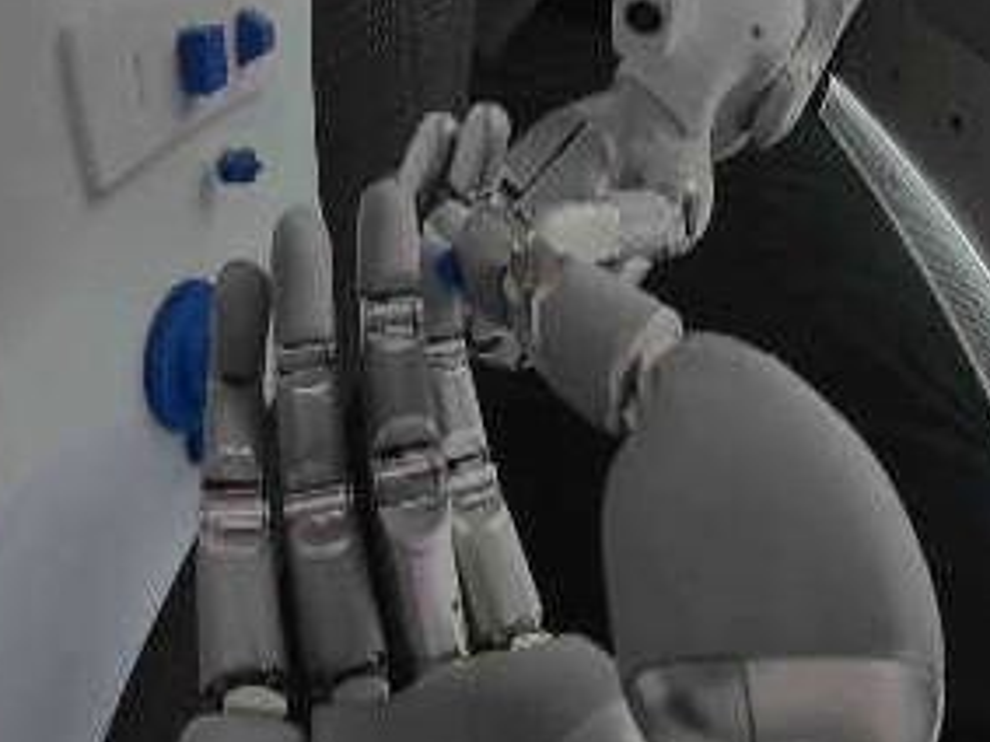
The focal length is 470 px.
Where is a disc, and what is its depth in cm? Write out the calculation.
Location: (183, 365)
Edges: (171, 430), (182, 280)
Span in pixels = √((182 − 171)² + (430 − 280)²) = 150 px
Actual span ≈ 5.7 cm
Depth = focal length × actual span ÷ span in pixels = 470 × 5.7 ÷ 150 = 17.9 cm
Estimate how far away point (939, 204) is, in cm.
166.7
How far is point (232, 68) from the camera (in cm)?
17.4
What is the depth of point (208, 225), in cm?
19.2
